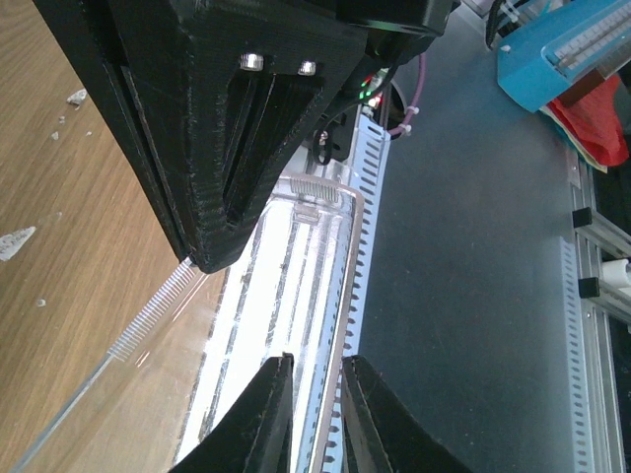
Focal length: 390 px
Prompt: Let me know whether the point at (x=390, y=258) is farther from the camera than 19 centimetres. (yes/no)
Response: Yes

Prompt: How far away does the point at (x=126, y=226) sit from the point where this was shot, in cm?
Response: Approximately 26.6 centimetres

Prompt: the depth at the point at (x=392, y=450), in cm?
Response: Approximately 5.3 centimetres

Prompt: Of the point at (x=511, y=139) and the point at (x=409, y=349), which is a longer way from the camera?
Response: The point at (x=511, y=139)

Prompt: Find the depth of the point at (x=387, y=168). In cm, please.
Response: Approximately 41.4 centimetres

